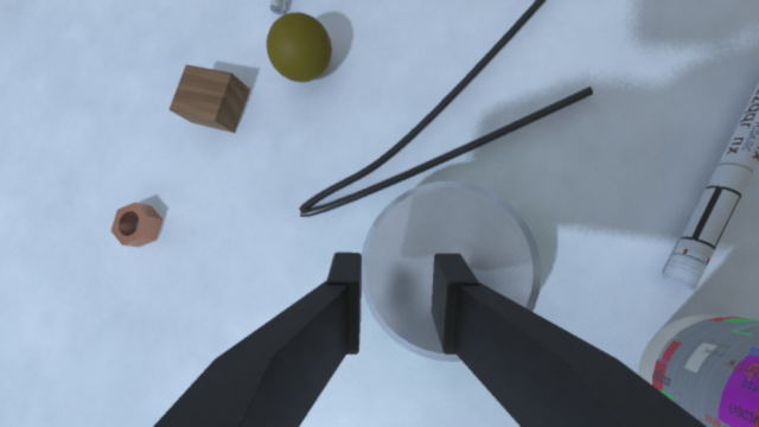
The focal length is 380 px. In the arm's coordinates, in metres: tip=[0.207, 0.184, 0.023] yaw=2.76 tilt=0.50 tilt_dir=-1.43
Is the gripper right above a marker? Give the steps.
Marker: at (716, 202)
Where the gripper would land: (413, 283)
Error right in the image: about 0.138 m
Error up in the image: about 0.037 m
Image right, in the arm's axes = (cos(yaw), sin(yaw)) = (cos(2.76), sin(2.76)) = (-0.928, 0.372)
Image up, in the arm's axes = (-sin(yaw), cos(yaw)) = (-0.372, -0.928)
Move = error right * image right + error up * image up = 0.138 * (-0.928, 0.372) + 0.037 * (-0.372, -0.928) = (-0.142, 0.017) m
Target = tip + move = (0.207, 0.184) + (-0.142, 0.017) = (0.065, 0.201) m
Length of the move = sqrt((-0.142)^2 + 0.017^2) = 0.143 m
Lined up (within 0.02 m)? 0.143 >= 0.02, so no
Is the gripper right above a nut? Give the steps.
Nut: at (129, 224)
Where the gripper would land: (413, 283)
Error right in the image: about -0.201 m
Error up in the image: about 0.039 m
Image right, in the arm's axes = (cos(yaw), sin(yaw)) = (cos(2.76), sin(2.76)) = (-0.928, 0.372)
Image up, in the arm's axes = (-sin(yaw), cos(yaw)) = (-0.372, -0.928)
Move = error right * image right + error up * image up = -0.201 * (-0.928, 0.372) + 0.039 * (-0.372, -0.928) = (0.172, -0.111) m
Target = tip + move = (0.207, 0.184) + (0.172, -0.111) = (0.379, 0.073) m
Length of the move = sqrt(0.172^2 + (-0.111)^2) = 0.205 m
Lined up (within 0.02 m)? 0.205 >= 0.02, so no
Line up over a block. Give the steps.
Block: at (210, 97)
Where the gripper would land: (413, 283)
Error right in the image: about -0.132 m
Error up in the image: about 0.116 m
Image right, in the arm's axes = (cos(yaw), sin(yaw)) = (cos(2.76), sin(2.76)) = (-0.928, 0.372)
Image up, in the arm's axes = (-sin(yaw), cos(yaw)) = (-0.372, -0.928)
Move = error right * image right + error up * image up = -0.132 * (-0.928, 0.372) + 0.116 * (-0.372, -0.928) = (0.079, -0.157) m
Target = tip + move = (0.207, 0.184) + (0.079, -0.157) = (0.286, 0.027) m
Length of the move = sqrt(0.079^2 + (-0.157)^2) = 0.176 m
Lined up already (within 0.02 m)? 0.176 >= 0.02, so no
